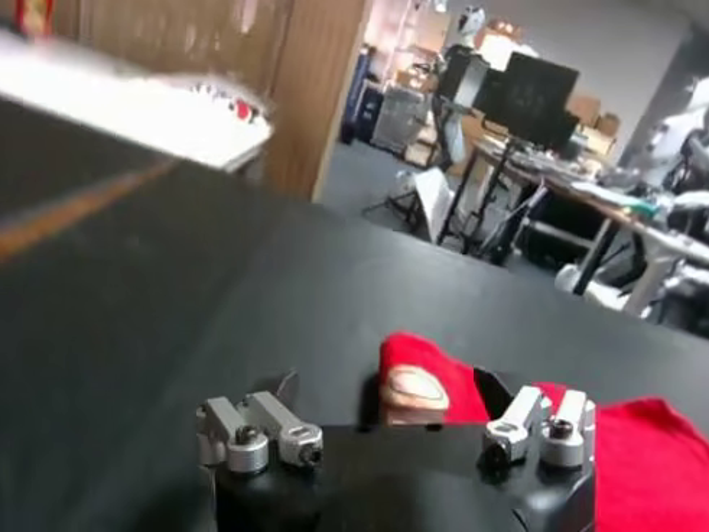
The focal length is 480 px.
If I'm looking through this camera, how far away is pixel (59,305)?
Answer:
28.3 cm.
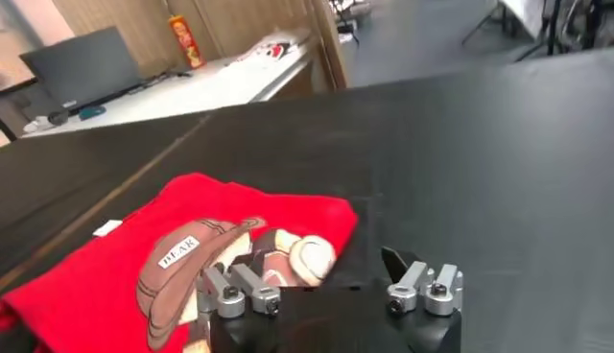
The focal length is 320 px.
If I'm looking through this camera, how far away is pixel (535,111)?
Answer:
39.4 cm.
